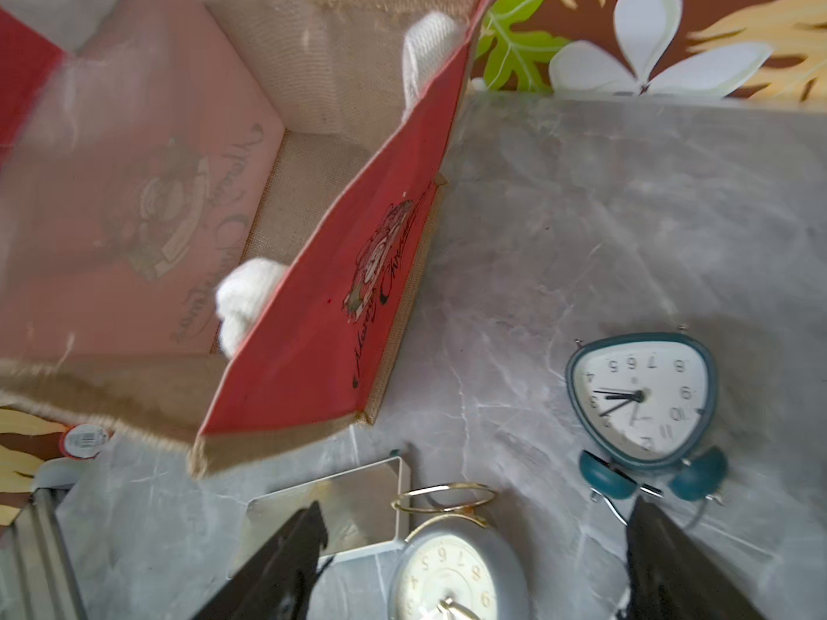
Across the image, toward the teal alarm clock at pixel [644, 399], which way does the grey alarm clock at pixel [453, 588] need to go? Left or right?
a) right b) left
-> a
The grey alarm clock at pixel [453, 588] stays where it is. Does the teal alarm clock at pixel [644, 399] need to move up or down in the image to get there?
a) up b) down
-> b
